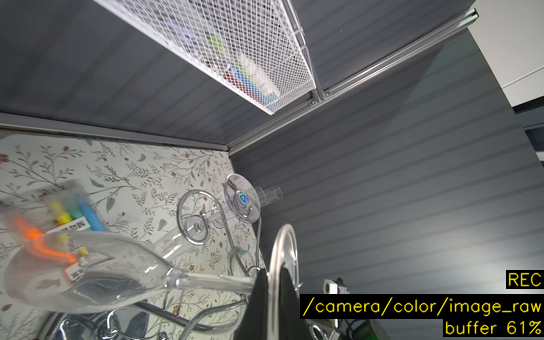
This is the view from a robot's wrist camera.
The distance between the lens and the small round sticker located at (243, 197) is 271 millimeters.
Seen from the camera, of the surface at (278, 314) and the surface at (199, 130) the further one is the surface at (199, 130).
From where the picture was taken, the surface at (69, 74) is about 307 millimeters away.
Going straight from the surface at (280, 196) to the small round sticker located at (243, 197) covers 308 millimeters.
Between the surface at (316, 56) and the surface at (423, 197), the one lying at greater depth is the surface at (423, 197).
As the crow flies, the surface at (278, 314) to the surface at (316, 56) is 563 millimeters.
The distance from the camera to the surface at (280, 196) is 570 millimeters.
